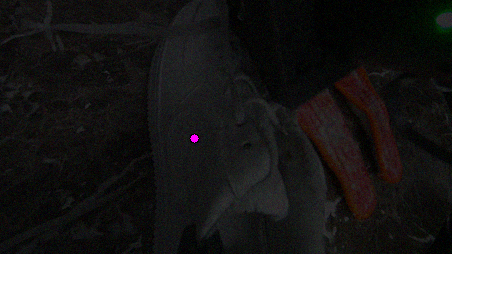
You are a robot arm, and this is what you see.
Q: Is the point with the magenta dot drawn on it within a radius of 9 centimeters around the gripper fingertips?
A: yes
